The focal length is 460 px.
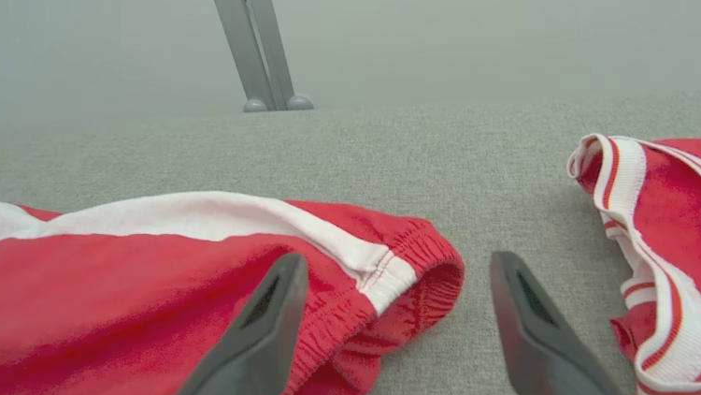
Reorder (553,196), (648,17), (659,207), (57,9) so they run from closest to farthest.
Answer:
1. (659,207)
2. (553,196)
3. (648,17)
4. (57,9)

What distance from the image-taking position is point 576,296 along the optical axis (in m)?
0.20

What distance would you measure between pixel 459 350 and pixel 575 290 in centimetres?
6.5

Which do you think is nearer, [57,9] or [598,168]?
[598,168]

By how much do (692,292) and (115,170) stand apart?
355 millimetres

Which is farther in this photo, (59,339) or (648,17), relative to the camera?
(648,17)

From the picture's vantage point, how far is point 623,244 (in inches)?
7.98

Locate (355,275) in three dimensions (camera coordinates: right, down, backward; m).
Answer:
(0.001, 0.029, -0.170)

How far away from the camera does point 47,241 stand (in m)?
0.24

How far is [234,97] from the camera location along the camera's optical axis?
28.95 inches

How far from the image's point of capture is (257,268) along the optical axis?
177mm

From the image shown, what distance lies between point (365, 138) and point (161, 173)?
0.487ft

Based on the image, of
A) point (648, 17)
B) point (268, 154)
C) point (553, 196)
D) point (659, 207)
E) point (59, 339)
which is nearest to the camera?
point (59, 339)

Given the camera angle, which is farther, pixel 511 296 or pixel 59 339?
pixel 59 339

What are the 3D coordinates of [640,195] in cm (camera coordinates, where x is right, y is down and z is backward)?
(13.3, -0.1, -20.3)

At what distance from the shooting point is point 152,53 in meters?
0.71

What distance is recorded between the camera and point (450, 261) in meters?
0.17

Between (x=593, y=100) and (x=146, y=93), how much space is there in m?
0.65

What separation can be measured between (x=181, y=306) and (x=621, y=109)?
0.34m

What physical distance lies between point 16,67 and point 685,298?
35.95 inches

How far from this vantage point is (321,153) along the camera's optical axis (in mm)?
332

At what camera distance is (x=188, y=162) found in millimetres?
345

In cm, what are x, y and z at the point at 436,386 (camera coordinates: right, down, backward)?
(3.4, 7.6, -17.9)
